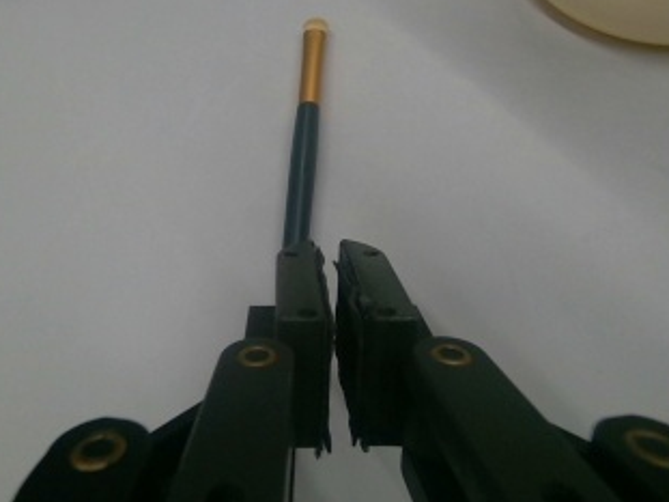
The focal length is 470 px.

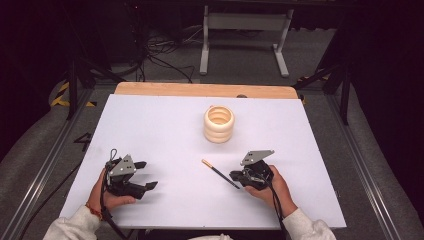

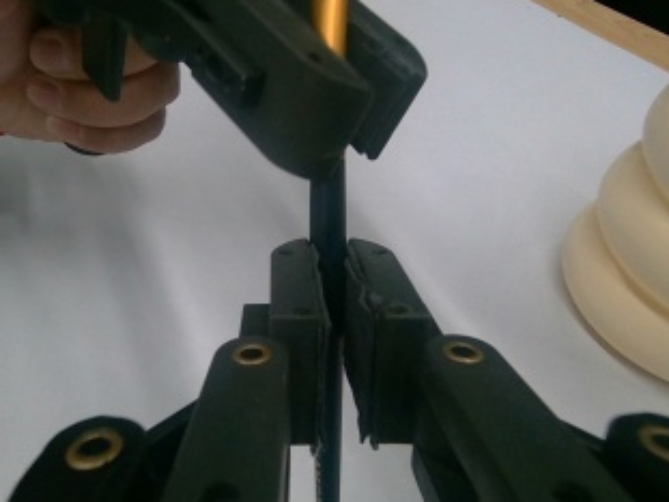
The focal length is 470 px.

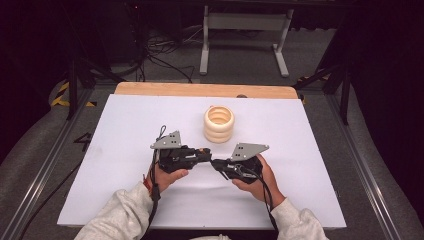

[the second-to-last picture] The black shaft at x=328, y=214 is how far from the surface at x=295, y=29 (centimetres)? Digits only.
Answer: 3.5
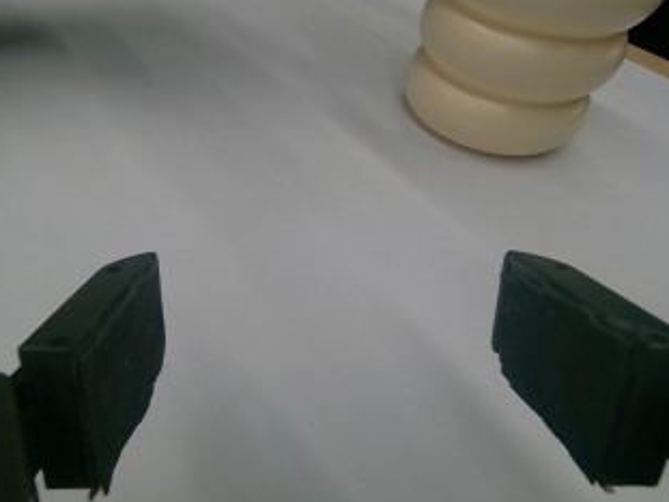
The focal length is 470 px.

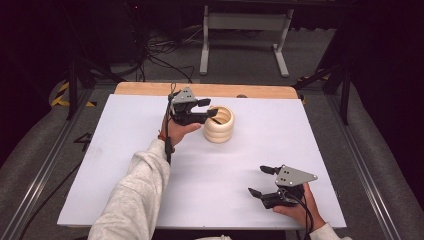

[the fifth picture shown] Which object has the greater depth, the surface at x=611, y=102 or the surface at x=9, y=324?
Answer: surface at x=611, y=102
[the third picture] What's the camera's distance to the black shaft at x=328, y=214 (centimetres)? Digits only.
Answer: 8.9
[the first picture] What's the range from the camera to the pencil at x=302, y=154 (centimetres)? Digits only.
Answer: 15.1
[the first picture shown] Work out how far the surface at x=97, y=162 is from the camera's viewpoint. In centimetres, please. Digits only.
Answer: 15.3
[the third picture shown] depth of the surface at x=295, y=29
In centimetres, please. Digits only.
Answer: 8.6
